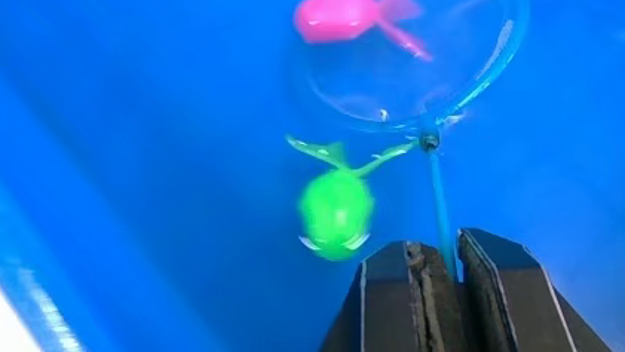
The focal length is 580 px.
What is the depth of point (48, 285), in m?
0.097
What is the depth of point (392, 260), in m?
0.080
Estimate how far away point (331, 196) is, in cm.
14.1
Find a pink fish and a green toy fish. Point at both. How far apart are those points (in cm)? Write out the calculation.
Pink fish: at (342, 11), depth ≈ 16.5 cm
Green toy fish: at (334, 204), depth ≈ 14.0 cm
Difference across the image ≈ 5.6 cm
Depth difference = 16.5 - 14.0 = 2.5 cm
Distance = √(difference across the image² + depth difference²) = √(5.6² + 2.5²) = 6.1 cm
